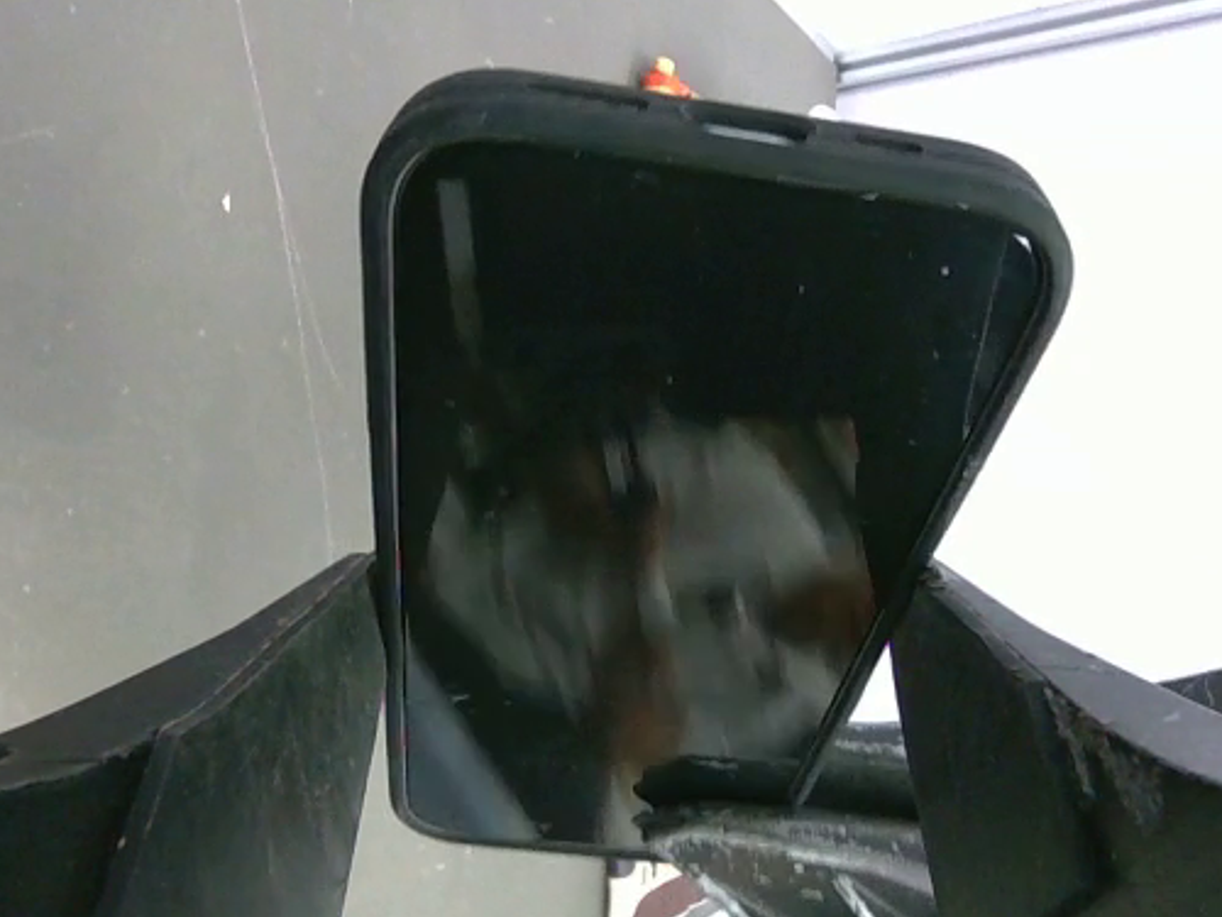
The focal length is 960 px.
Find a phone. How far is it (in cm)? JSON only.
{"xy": [705, 353], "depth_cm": 10.4}
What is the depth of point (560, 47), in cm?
53.2
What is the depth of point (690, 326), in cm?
10.1
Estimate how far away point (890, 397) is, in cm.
10.7
